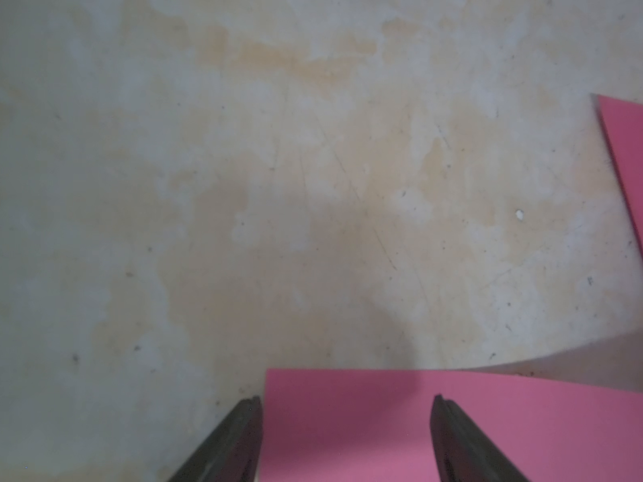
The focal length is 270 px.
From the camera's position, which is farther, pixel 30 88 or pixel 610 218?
pixel 610 218

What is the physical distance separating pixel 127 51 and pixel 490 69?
12.8 centimetres

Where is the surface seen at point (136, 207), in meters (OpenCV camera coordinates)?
(-0.058, -0.010, 0.089)

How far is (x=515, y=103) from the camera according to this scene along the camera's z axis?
107 millimetres

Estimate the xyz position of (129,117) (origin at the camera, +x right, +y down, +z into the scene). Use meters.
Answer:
(-0.060, -0.036, 0.089)

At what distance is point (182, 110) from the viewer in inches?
3.59

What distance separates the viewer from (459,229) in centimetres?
10.3

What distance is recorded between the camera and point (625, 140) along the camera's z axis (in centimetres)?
11.2

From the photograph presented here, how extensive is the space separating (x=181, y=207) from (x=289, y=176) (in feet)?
0.119

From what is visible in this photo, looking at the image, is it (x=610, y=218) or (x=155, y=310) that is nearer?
(x=155, y=310)

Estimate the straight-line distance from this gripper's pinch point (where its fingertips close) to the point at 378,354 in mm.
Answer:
22

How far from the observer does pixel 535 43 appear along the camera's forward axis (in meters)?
0.108

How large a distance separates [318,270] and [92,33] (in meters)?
0.098

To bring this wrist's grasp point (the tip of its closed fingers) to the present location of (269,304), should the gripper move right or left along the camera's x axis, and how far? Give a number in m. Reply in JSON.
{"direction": "left", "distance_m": 0.023}

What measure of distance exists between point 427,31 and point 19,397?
17.7 cm

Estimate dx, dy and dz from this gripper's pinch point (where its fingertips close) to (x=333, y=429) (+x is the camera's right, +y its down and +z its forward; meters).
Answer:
(-0.001, 0.010, 0.002)

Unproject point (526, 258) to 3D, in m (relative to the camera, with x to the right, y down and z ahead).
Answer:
(0.085, 0.007, 0.107)

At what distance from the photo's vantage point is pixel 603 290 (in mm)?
111

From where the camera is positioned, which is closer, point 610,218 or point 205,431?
point 205,431

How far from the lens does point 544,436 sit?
10.6 cm

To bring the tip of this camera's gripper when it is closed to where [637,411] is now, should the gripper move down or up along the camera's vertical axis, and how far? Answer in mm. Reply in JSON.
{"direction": "down", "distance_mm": 19}

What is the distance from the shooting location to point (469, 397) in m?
0.101

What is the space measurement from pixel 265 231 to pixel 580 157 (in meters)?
0.135

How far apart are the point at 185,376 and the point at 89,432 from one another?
3.1 cm

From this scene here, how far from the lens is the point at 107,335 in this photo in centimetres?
8.7
